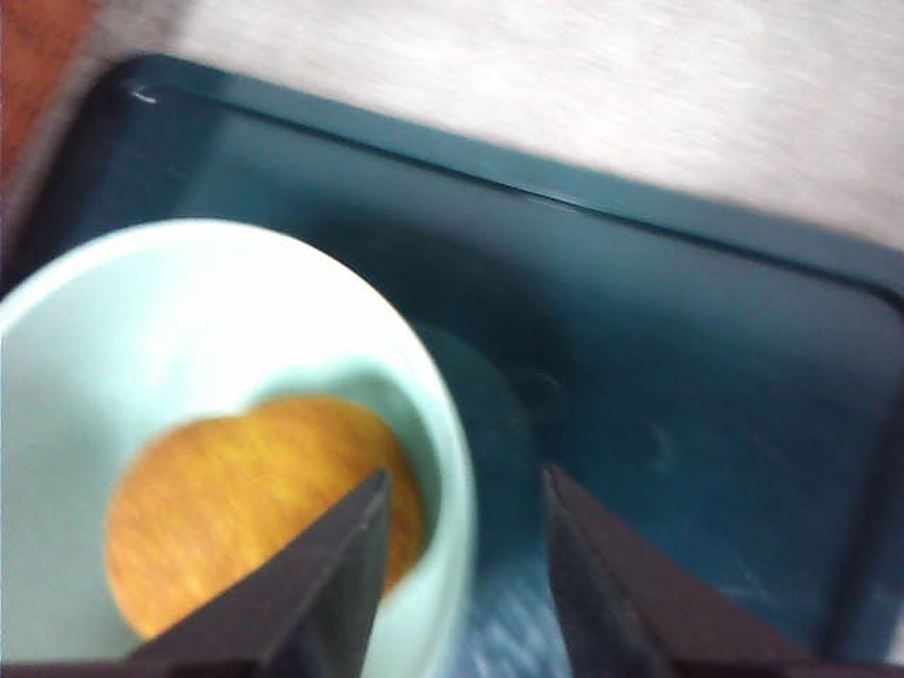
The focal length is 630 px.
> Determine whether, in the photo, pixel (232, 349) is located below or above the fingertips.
Above
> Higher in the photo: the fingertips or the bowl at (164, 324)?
The bowl at (164, 324)
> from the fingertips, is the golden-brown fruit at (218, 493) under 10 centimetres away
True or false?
True
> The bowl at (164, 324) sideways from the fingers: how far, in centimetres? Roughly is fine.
Left 7 centimetres
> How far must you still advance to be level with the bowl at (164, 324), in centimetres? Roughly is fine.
Roughly 4 centimetres
